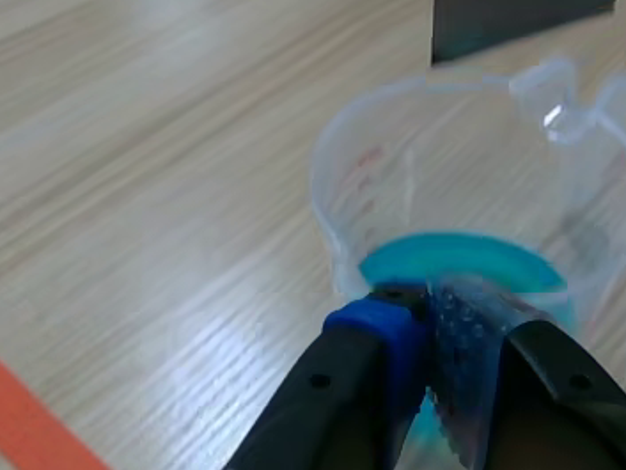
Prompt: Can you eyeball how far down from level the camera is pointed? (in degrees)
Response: 45

